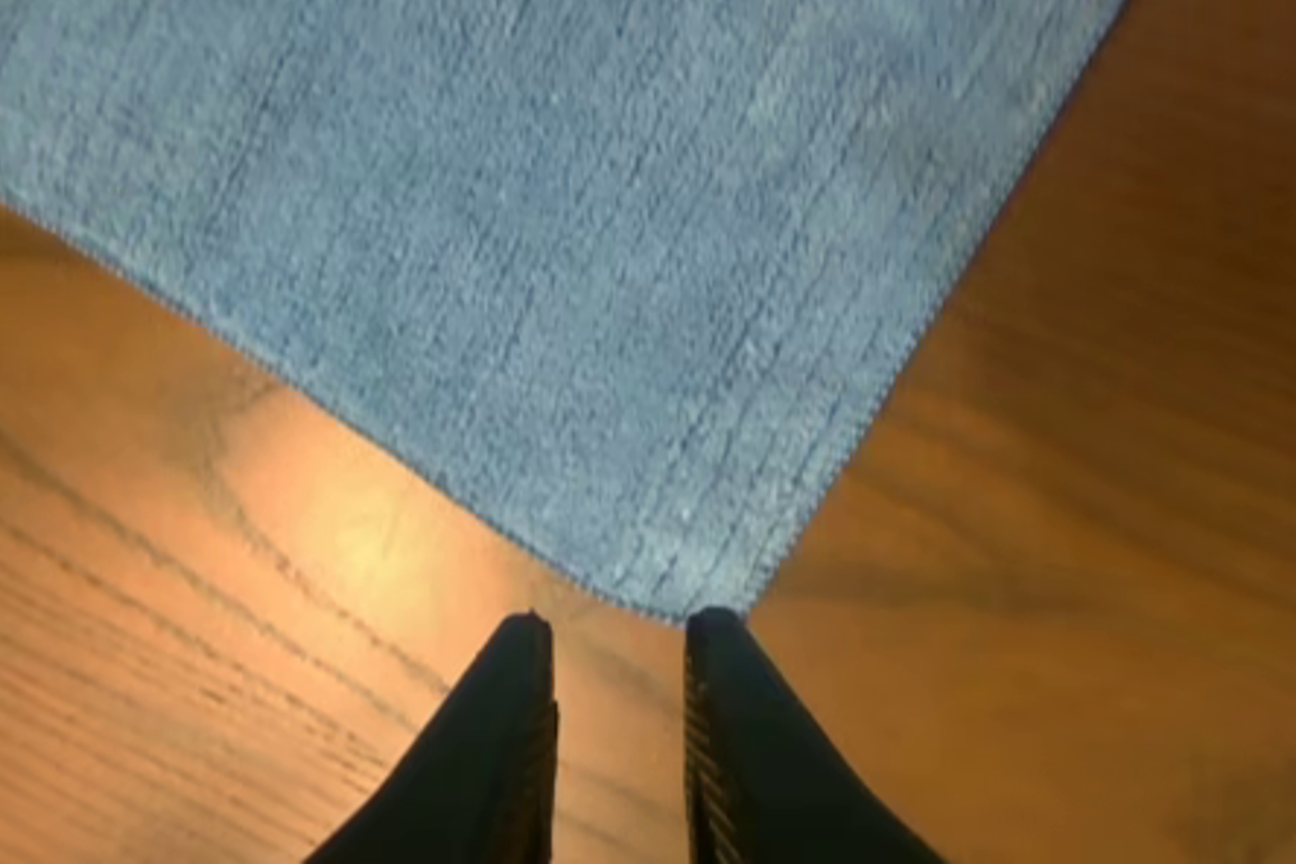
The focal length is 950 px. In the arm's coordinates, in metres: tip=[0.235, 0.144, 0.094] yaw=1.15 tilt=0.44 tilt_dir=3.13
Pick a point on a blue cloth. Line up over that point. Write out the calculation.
Blue cloth: at (535, 103)
Where the gripper would land: (701, 488)
Gap right in the image ~ -0.036 m
Gap up in the image ~ 0.081 m
Image right, in the arm's axes = (cos(yaw), sin(yaw)) = (cos(1.15), sin(1.15)) = (0.408, 0.913)
Image up, in the arm's axes = (-sin(yaw), cos(yaw)) = (-0.913, 0.408)
Move = gap right * image right + gap up * image up = -0.036 * (0.408, 0.913) + 0.081 * (-0.913, 0.408) = (-0.089, 0.000) m
Goal = tip + move = (0.235, 0.144) + (-0.089, 0.000) = (0.146, 0.144) m
Length of the move = sqrt((-0.089)**2 + 0.000**2) = 0.089 m
Lined up before the move (within 0.02 m)? 0.089 >= 0.02, so no
